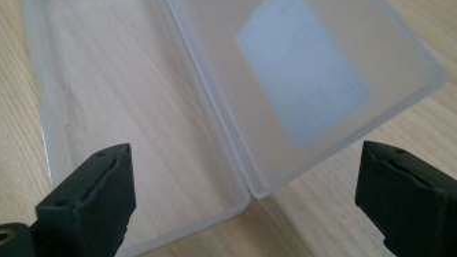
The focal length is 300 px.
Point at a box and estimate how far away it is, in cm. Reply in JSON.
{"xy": [233, 70], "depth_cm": 16.1}
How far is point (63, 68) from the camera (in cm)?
16.2
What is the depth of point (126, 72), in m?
0.160
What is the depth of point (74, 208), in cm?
6.1
